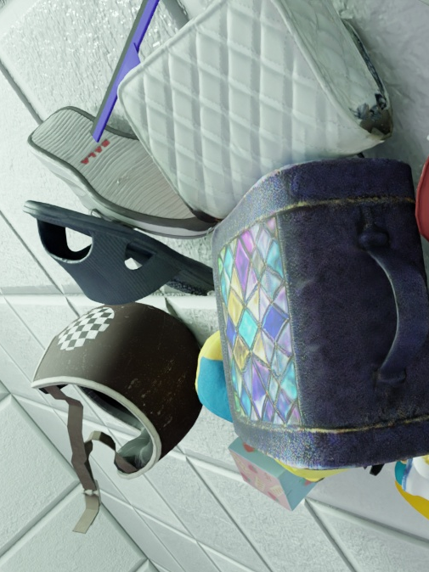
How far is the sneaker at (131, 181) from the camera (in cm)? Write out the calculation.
Opposite edges: (57, 109), (185, 239)
Real size parallel to the image plane ≈ 19.7 cm
Apparent size = √((185 − 57)² + (239 − 109)²) = 182 px
Focal length ≈ 780 px
Distance = focal length × real size ÷ apparent size = 780 × 19.7 ÷ 182 = 84.4 cm
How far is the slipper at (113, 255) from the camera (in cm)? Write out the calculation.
Opposite edges: (39, 235), (213, 289)
Real size parallel to the image plane ≈ 19.3 cm
Apparent size = √((213 − 39)² + (289 − 235)²) = 182 px
Distance = focal length × real size ÷ apparent size = 780 × 19.3 ÷ 182 = 82.7 cm
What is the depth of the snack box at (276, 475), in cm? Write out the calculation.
Opposite edges: (228, 446), (308, 493)
Real size parallel to the image plane ≈ 12.2 cm
Apparent size = √((308 − 228)² + (493 − 446)²) = 93 px
Distance = focal length × real size ÷ apparent size = 780 × 12.2 ÷ 93 = 102.3 cm
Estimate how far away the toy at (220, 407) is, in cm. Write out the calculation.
Opposite edges: (200, 349), (318, 481)
Real size parallel to the image plane ≈ 19.8 cm
Apparent size = √((318 − 200)² + (481 − 349)²) = 177 px
Distance = focal length × real size ÷ apparent size = 780 × 19.8 ÷ 177 = 87.3 cm
